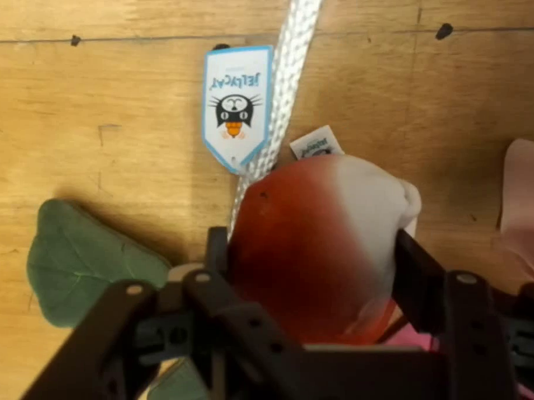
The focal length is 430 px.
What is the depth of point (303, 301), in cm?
14.4
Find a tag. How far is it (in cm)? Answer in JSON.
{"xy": [237, 90], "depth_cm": 17.8}
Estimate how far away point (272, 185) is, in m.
0.155
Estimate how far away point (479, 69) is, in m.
0.172
